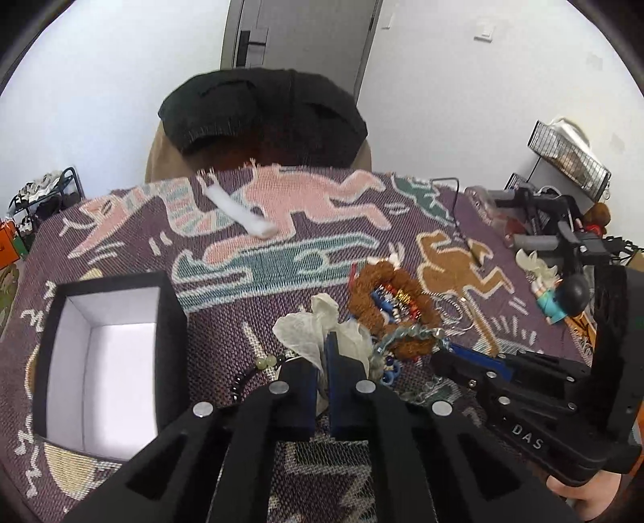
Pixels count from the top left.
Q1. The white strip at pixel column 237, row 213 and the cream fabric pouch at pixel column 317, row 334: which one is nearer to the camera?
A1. the cream fabric pouch

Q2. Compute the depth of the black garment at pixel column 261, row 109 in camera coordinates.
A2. 422 millimeters

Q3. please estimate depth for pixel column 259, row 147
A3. 467 millimeters

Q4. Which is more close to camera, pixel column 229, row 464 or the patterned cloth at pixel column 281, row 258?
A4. pixel column 229, row 464

